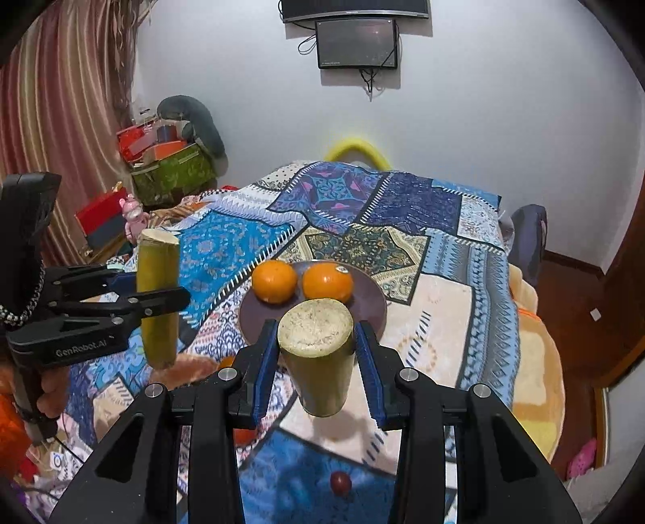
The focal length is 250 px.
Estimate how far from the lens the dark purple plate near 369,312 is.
approximately 31.1 cm
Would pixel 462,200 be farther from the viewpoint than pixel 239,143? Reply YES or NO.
NO
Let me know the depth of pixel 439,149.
approximately 108.7 cm
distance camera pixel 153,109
approximately 135.7 cm
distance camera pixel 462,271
approximately 38.2 cm
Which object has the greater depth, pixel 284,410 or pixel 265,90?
pixel 265,90
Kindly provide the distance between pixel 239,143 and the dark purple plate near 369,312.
approximately 151.5 cm
